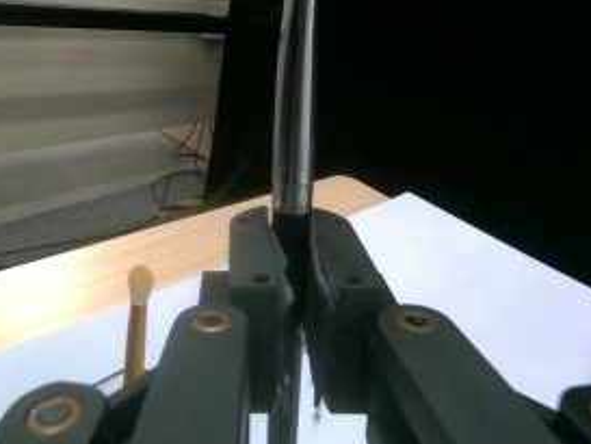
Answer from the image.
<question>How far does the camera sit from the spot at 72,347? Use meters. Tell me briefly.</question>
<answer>Somewhere near 0.29 meters.</answer>
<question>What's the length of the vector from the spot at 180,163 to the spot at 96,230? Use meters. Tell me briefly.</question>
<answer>Somewhere around 0.66 meters.</answer>
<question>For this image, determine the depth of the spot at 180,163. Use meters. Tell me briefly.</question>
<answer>Close to 2.11 meters.</answer>
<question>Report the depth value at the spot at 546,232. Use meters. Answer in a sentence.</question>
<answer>It's 1.16 meters away.</answer>
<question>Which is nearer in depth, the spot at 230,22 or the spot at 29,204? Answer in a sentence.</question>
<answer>It's the spot at 230,22.</answer>
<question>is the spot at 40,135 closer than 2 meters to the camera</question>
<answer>yes</answer>
